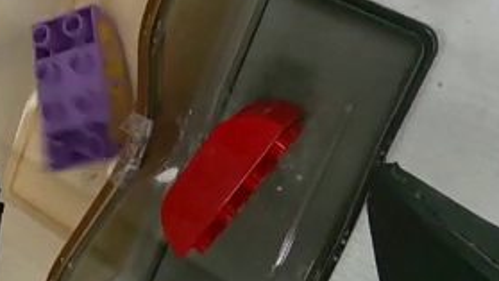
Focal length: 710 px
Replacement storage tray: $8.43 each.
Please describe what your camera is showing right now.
I see a red curved toy brick in a dark container with a clear side, a purple studded brick to its left, and a dark object at the right edge over a pale surface.
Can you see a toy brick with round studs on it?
Yes, I can see a toy brick with round studs.
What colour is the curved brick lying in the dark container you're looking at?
The curved brick is red.
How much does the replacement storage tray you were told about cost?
The replacement storage tray costs $8.43.
Looking at this photo, is the purple lego at pixel 70,86 or the red arched lego at pixel 231,176 farther from where the picture was taken? Answer in JSON.
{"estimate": "purple lego"}
How long is the red arched lego at pixel 231,176 in reality? In inches, please. Answer in JSON.
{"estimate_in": 2.6}
